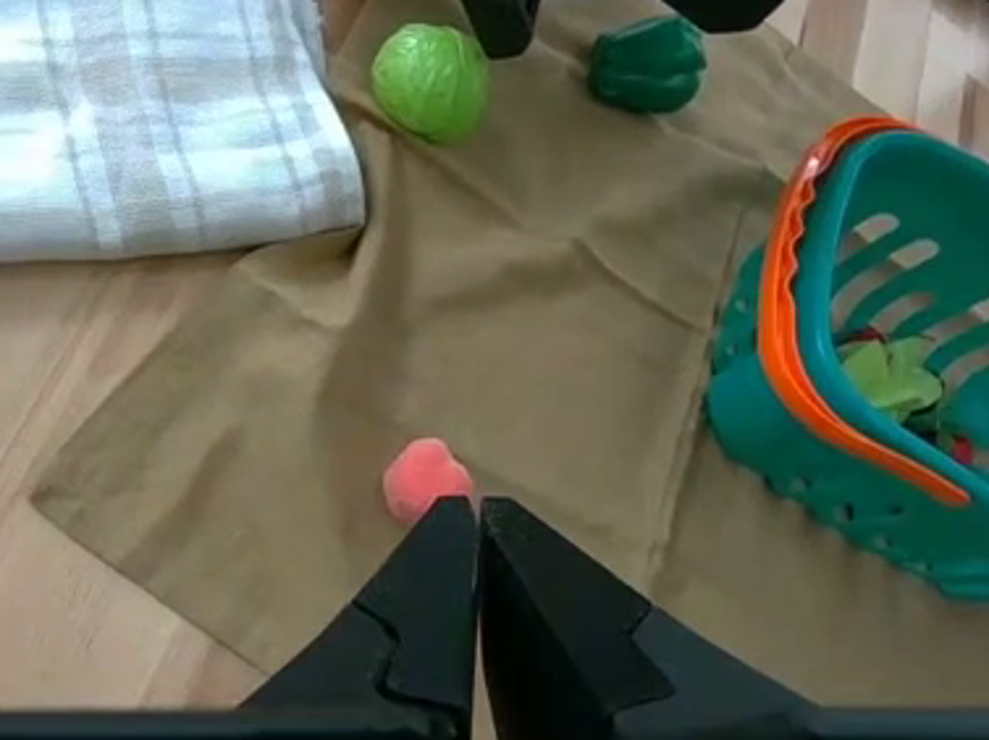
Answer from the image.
Operator: Sharing only one half of the picture, left or right, which half would mostly leave out the green pepper near (646, 61)?
Robot: left
Operator: If I crop a thin strip at a time from the right side, which of the green pepper near (646, 61) or the green ball stays in the picture longer?
Robot: the green ball
